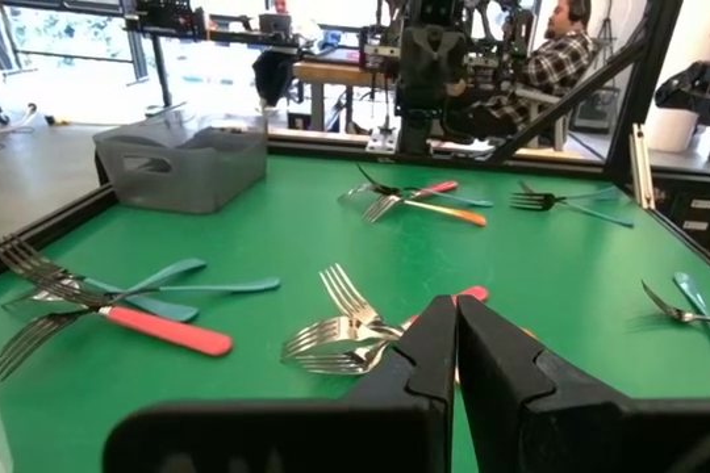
Query: Left/right offset of the red handle at pixel (193,337) with respect to the end effector? No need to be exact.
Result: left 0.17 m
Query: How far ahead, along the approach direction, is the red handle at pixel (193,337) from the gripper fingers? No need to be exact.
Result: roughly 0.17 m
Query: What is the up/down distance the TCP must travel in the tool frame to align with the red handle at pixel (193,337)? No need to be exact.
Result: down 0.12 m
